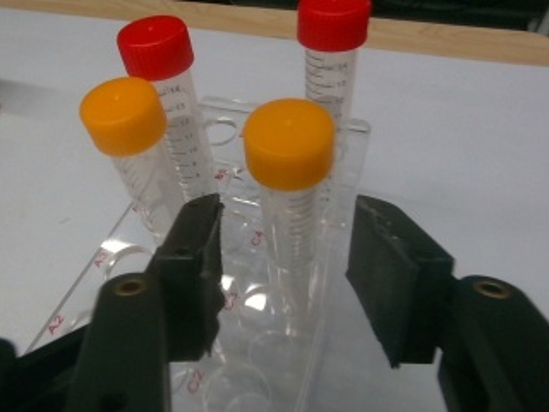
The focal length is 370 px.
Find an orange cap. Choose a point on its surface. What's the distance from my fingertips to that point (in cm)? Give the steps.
Where the fingertips would meet: pixel (279, 227), depth: about 11.2 cm
Orange cap: pixel (289, 124), depth: about 8.2 cm
Ahead = object depth - fingertip depth = 8.2 - 11.2 = -3.0 cm
Right of the fingertips: about 0.0 cm
Down from the fingertips: about -2.4 cm
Total distance = sqrt(ahead^2 + right^2 + down^2) = sqrt((-3.0)^2 + 0.0^2 + (-2.4)^2) = 3.8 cm
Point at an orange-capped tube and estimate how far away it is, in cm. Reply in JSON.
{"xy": [120, 110], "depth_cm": 9.3}
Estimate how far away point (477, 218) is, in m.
0.205
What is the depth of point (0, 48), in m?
0.382
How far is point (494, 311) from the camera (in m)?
0.061
